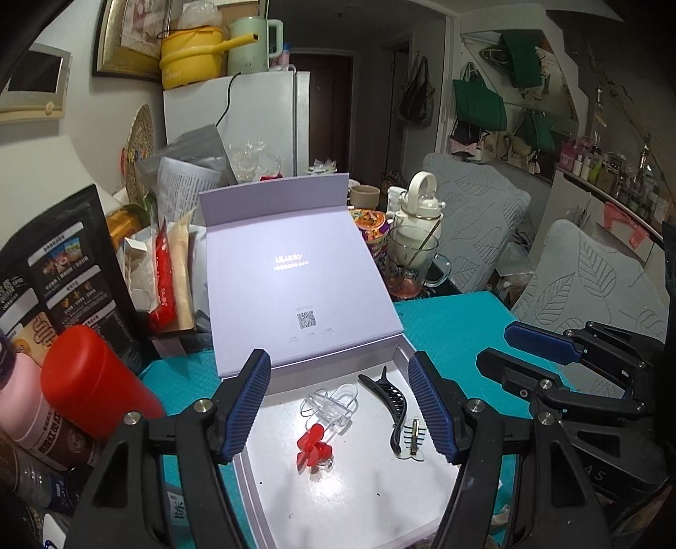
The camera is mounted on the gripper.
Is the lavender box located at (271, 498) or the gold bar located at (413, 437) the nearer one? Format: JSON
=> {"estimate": "lavender box"}
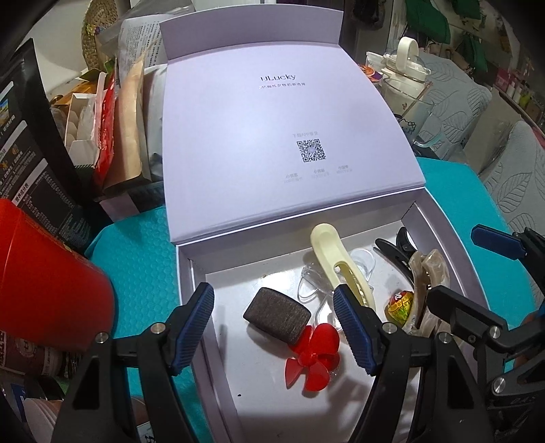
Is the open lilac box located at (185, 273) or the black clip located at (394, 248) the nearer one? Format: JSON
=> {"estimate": "open lilac box"}
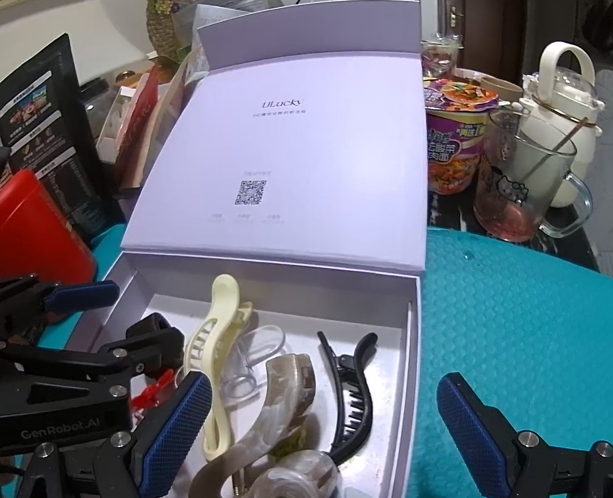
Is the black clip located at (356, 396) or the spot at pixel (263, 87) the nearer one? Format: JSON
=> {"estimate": "black clip located at (356, 396)"}
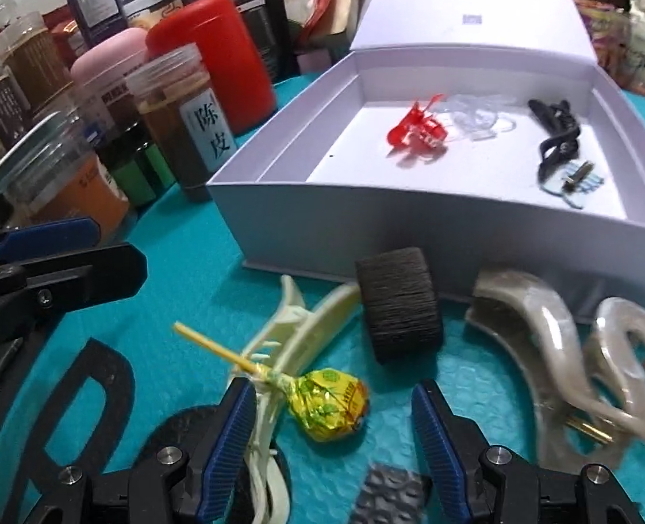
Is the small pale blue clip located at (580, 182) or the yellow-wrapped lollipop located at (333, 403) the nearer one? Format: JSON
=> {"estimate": "yellow-wrapped lollipop"}
